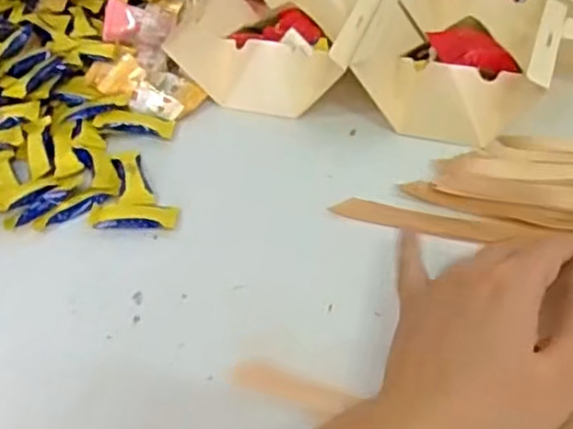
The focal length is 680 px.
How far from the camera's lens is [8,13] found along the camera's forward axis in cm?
64.7

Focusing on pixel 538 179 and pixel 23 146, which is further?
pixel 23 146

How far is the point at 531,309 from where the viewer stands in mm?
327

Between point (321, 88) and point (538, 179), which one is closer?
point (538, 179)

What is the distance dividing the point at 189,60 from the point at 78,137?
118 mm

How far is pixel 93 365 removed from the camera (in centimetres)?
43.6

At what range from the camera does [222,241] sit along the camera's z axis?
0.495 metres

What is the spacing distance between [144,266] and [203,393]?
114 mm

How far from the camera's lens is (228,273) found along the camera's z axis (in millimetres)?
475

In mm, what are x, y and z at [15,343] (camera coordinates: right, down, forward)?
(-178, 85, 451)

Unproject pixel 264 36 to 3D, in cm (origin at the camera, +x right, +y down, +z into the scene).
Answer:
(-2.0, -16.1, 61.3)

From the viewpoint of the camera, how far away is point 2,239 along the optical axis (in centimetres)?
51.3

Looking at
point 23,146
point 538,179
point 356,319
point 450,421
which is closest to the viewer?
point 450,421

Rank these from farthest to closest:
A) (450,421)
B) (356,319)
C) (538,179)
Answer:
(538,179)
(356,319)
(450,421)

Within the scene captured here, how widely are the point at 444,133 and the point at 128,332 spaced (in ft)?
0.952

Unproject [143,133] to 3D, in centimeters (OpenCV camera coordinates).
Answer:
(-12.2, -6.9, 58.4)

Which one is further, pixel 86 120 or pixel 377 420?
pixel 86 120

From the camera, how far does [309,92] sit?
0.584 metres

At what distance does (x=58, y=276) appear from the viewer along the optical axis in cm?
48.6

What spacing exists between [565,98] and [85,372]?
17.31 inches

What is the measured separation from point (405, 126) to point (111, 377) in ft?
0.989

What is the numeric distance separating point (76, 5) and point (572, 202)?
51.2 centimetres

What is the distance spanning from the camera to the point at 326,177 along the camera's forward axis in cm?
53.1
